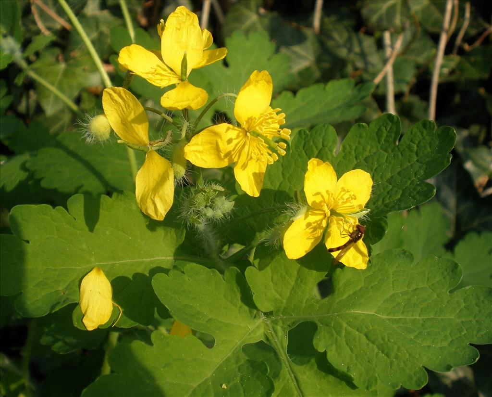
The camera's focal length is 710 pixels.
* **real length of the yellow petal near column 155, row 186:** 1.1 centimetres
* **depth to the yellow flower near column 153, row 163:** 12.0 centimetres
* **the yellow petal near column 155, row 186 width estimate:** 0.6 centimetres
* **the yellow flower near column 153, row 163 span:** 2.3 centimetres
